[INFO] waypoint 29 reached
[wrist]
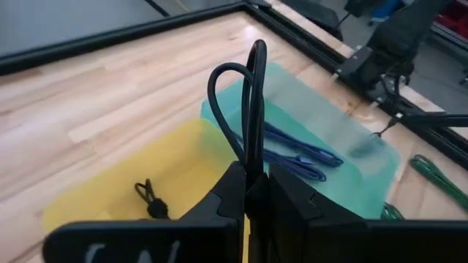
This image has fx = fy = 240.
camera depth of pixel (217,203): 0.068m
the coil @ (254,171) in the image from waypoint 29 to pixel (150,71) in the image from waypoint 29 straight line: 0.366m
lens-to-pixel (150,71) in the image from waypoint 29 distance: 0.410m
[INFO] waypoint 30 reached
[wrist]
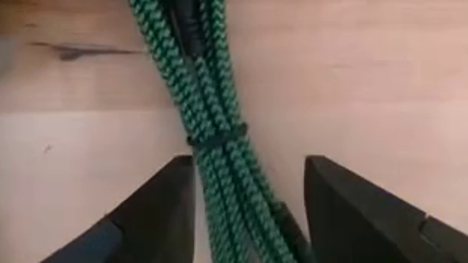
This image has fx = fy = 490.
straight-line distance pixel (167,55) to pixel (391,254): 0.084m
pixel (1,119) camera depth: 0.146m
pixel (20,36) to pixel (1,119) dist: 0.026m
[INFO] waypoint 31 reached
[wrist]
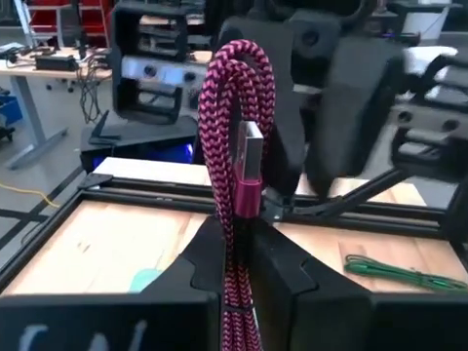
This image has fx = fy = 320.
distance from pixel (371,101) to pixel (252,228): 0.075m
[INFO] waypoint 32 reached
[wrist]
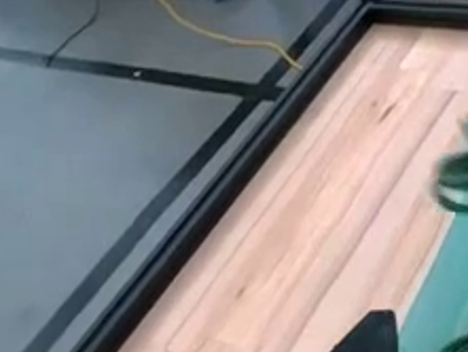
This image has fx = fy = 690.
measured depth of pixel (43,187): 2.354m
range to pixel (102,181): 2.265m
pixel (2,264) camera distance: 2.124m
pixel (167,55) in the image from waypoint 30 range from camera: 0.133m
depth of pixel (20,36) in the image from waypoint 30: 0.142m
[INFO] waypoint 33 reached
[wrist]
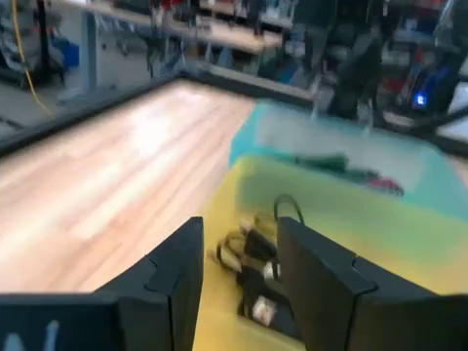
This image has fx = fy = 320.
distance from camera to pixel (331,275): 0.069m
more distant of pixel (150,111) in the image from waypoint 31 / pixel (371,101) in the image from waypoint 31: pixel (150,111) in the image from waypoint 31
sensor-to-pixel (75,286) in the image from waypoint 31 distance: 0.480m
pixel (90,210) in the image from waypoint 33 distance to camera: 0.298m
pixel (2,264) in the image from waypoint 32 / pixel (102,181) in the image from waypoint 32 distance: 0.373m
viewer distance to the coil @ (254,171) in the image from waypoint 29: 0.103m
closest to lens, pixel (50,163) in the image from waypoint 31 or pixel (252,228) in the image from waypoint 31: pixel (252,228) in the image from waypoint 31
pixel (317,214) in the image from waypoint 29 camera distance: 0.061m
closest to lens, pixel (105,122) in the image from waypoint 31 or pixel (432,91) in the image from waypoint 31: pixel (432,91) in the image from waypoint 31
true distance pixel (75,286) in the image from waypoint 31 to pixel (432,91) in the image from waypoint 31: 0.520m
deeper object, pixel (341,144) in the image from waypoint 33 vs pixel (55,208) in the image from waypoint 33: pixel (341,144) in the image from waypoint 33
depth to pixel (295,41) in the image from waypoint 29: 0.599m
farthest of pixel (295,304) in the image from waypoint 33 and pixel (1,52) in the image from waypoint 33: pixel (1,52) in the image from waypoint 33
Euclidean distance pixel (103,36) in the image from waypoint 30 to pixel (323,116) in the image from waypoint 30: 0.070m
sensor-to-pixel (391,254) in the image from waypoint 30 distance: 0.068m
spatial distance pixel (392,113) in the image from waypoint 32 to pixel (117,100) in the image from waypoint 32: 2.067m
